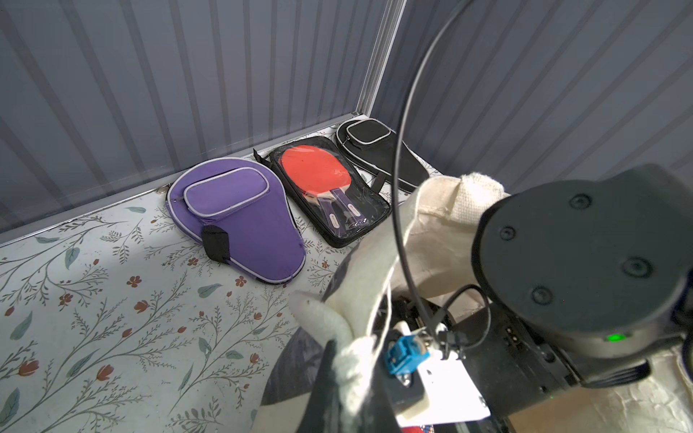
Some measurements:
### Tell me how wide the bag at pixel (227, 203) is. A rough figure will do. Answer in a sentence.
The real width of the bag at pixel (227, 203) is roughly 7 in.

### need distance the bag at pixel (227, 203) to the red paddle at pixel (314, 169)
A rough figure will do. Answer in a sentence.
A string stretched from the bag at pixel (227, 203) to the red paddle at pixel (314, 169) would measure 8 in.

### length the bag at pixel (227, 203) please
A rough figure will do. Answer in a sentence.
The length of the bag at pixel (227, 203) is about 11 in.

